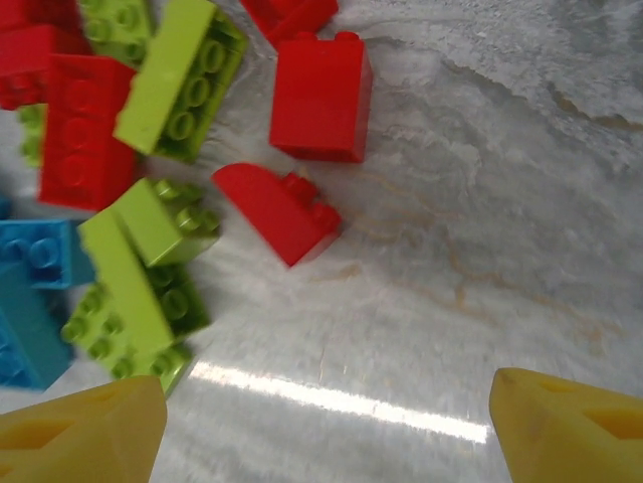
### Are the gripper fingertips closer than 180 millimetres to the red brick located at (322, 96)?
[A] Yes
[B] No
A

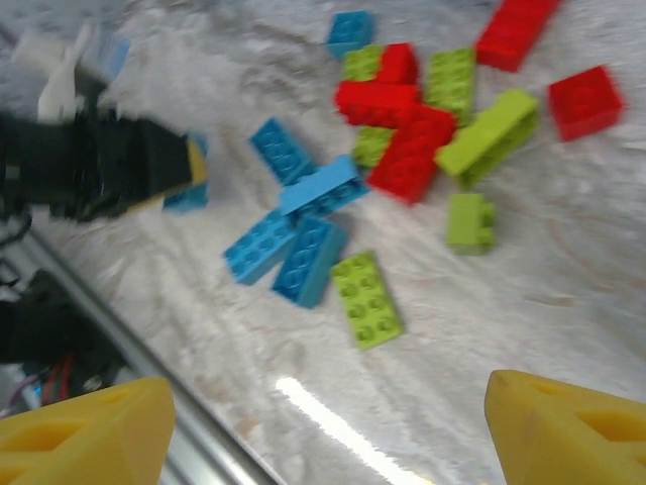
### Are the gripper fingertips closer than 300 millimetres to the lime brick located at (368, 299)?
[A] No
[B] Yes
B

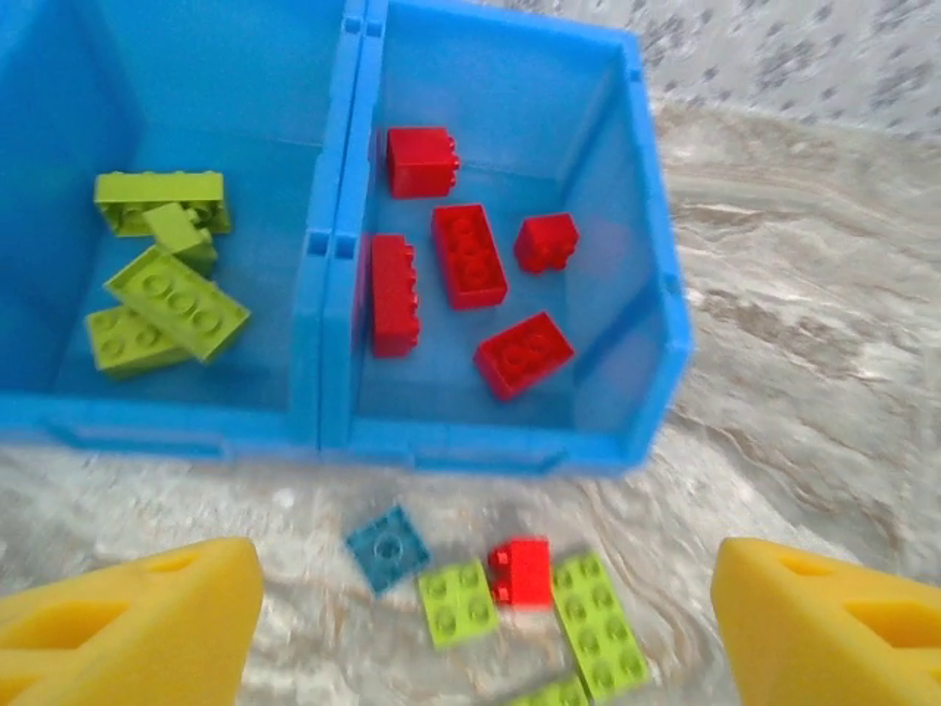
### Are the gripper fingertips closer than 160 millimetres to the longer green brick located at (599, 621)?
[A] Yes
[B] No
B

